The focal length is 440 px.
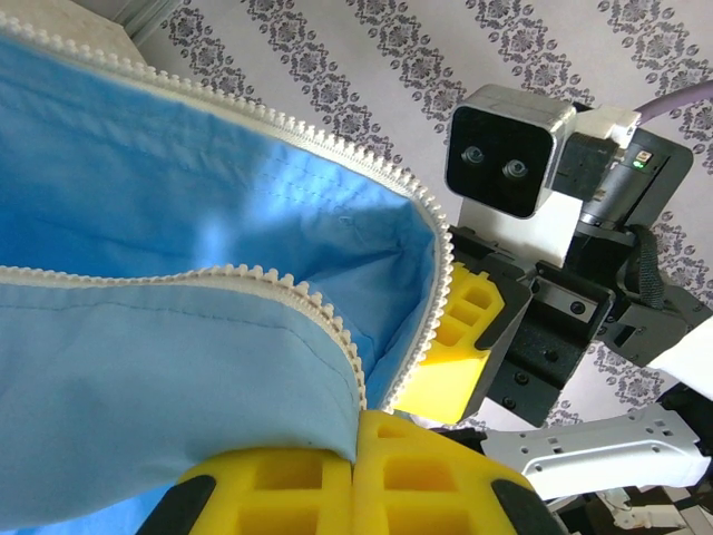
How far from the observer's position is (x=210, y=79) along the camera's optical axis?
28.59 inches

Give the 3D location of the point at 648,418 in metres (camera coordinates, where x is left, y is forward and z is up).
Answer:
(-0.287, 0.414, -0.141)

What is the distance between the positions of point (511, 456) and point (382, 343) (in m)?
0.326

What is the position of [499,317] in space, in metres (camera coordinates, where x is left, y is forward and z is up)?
(-0.055, 0.160, -0.017)

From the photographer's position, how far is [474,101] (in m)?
0.169

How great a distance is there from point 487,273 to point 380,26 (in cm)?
60.8

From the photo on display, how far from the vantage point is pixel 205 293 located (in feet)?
0.286

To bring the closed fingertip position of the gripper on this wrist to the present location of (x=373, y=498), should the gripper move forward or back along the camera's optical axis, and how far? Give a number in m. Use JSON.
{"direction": "back", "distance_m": 0.034}

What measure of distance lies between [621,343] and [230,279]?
0.271 metres

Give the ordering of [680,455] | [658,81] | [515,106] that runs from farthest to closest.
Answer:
[658,81], [680,455], [515,106]

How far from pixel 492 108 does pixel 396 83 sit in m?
0.552

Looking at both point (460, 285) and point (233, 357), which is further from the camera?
point (460, 285)

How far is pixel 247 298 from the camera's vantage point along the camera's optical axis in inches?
3.36

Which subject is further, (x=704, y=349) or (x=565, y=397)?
(x=565, y=397)

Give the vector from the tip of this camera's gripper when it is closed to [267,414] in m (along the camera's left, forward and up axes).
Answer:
(0.014, -0.023, 0.011)

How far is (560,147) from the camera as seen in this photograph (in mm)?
159

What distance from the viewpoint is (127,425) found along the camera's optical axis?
7.8 cm

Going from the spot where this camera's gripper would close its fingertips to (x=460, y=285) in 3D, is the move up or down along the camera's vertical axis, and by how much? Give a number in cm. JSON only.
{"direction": "up", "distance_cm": 2.9}

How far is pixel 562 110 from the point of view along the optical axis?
0.159 metres

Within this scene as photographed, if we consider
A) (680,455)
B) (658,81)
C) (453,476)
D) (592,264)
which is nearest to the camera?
(453,476)

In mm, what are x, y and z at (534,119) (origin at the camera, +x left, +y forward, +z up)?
(-67, 157, 54)

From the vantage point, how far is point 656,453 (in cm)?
38.7

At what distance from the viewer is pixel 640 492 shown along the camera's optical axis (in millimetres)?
1033

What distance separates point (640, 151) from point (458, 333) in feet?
0.492

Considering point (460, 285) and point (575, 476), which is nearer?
point (460, 285)

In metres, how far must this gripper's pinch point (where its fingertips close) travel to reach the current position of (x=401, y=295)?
0.065
